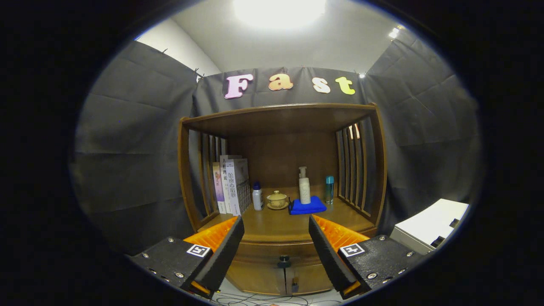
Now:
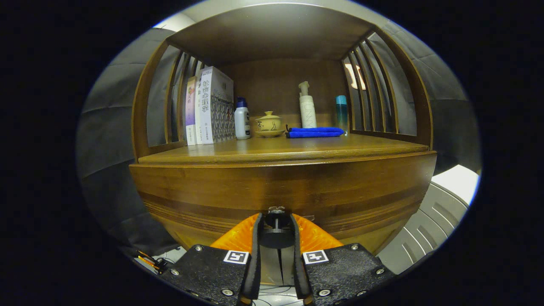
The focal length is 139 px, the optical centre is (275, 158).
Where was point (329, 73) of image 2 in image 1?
[324, 148]
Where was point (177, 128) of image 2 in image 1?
[212, 202]
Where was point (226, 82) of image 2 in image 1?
[243, 164]
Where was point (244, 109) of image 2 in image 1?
[259, 192]
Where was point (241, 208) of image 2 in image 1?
[269, 260]
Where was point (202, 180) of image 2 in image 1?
[251, 251]
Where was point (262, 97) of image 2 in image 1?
[270, 172]
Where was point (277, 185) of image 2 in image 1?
[286, 253]
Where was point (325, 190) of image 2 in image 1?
[306, 254]
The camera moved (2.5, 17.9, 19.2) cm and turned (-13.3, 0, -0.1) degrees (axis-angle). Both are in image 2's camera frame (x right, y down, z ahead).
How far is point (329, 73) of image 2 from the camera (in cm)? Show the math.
In image 1: (324, 148)
Lens distortion: too large to triangulate
Depth ≈ 41.2 cm
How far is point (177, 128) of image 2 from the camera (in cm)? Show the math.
In image 1: (212, 202)
Lens distortion: too large to triangulate
Depth ≈ 29.6 cm
